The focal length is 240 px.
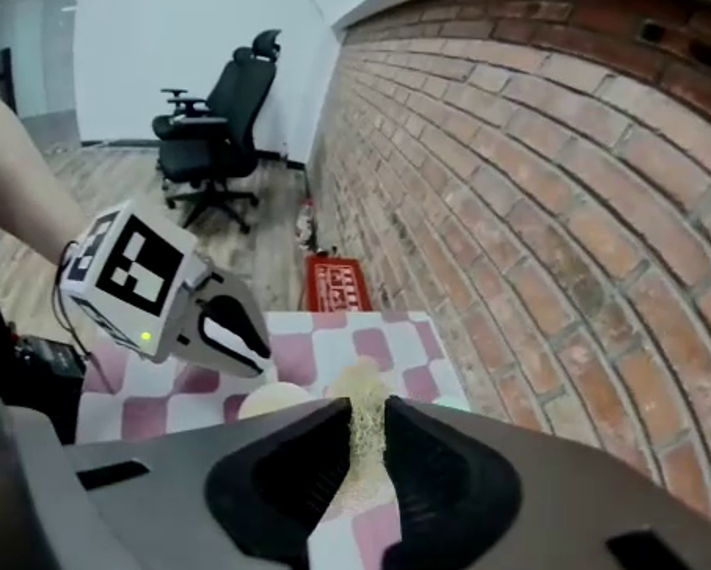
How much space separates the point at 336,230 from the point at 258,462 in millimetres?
1213

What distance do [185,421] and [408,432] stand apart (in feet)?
1.021

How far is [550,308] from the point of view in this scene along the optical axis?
0.272 metres

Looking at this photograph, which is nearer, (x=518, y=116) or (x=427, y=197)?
(x=518, y=116)

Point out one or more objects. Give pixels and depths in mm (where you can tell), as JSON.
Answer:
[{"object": "yellowish sponge", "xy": [355, 380]}, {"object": "black office chair", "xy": [212, 135], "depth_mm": 1087}]

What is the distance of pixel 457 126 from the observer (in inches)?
17.16

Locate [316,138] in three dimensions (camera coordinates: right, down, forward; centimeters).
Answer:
(-38.4, -138.6, 203.0)

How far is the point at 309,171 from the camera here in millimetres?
2148

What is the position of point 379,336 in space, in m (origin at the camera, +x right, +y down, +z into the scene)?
(0.043, 0.096, 0.432)

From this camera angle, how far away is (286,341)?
1.209 feet

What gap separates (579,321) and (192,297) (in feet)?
1.436

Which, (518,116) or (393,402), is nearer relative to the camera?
(393,402)

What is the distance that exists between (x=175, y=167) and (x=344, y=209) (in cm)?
99.0

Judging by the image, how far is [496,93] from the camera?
33.3 cm

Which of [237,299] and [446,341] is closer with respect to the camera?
[237,299]

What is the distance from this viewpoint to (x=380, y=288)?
740 millimetres

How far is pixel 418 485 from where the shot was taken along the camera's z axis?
0.230 ft

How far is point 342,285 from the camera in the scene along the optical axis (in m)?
0.797
